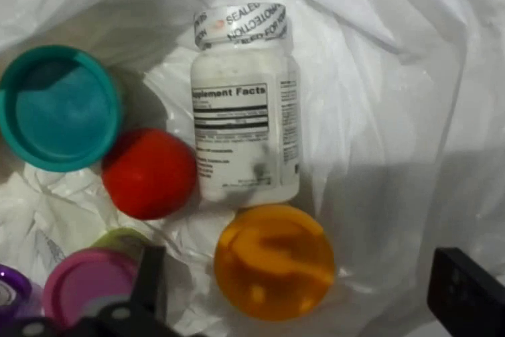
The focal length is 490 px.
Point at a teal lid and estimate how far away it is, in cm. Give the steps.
Position in the image: (58, 107)
Opposite edges: (40, 46), (75, 170)
Size in pixels = √((75 − 40)² + (170 − 46)²) = 129 px
True size ≈ 5.0 cm
Distance = focal length × true size / size in pixels = 490 × 5.0 / 129 = 19.0 cm
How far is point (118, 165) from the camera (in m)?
0.21
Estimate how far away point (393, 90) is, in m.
0.23
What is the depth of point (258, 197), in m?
0.21
